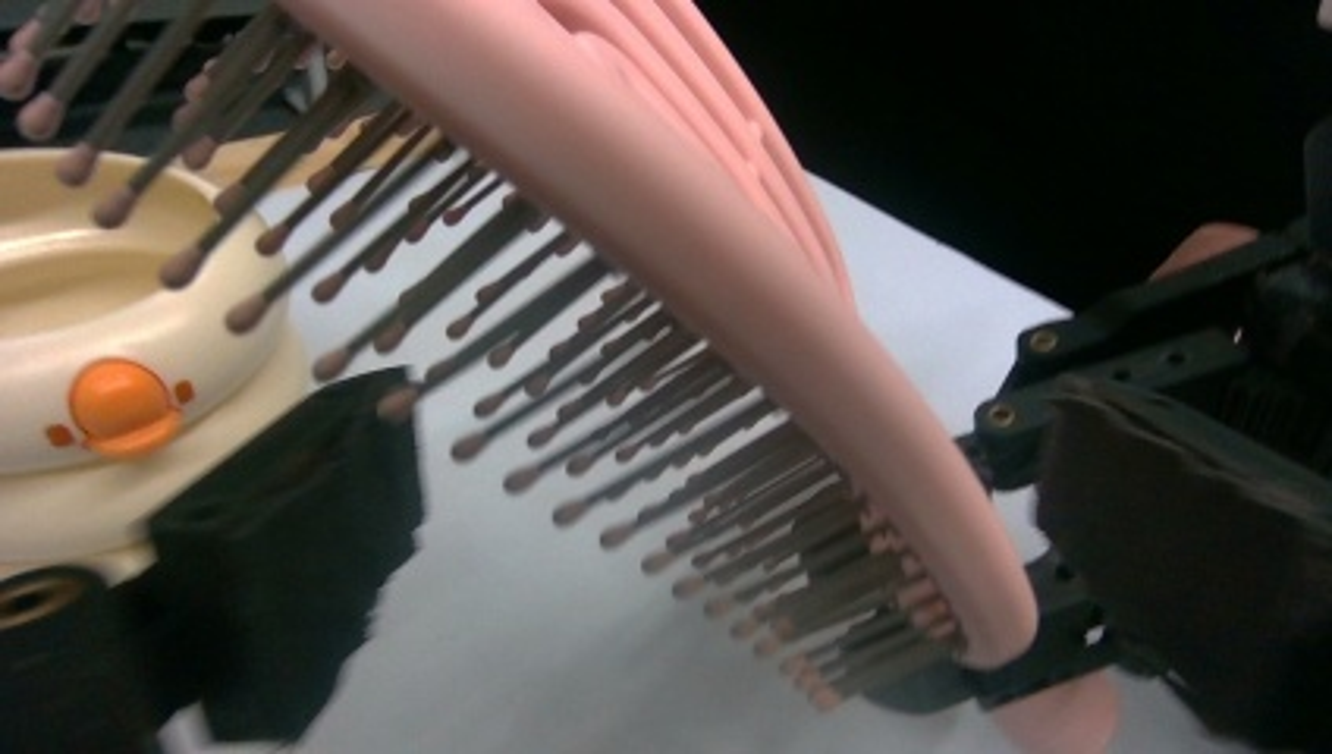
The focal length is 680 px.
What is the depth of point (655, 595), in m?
0.231
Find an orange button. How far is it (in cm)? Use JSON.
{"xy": [120, 403], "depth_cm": 14.1}
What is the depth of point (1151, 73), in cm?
68.8
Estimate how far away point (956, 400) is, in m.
0.341
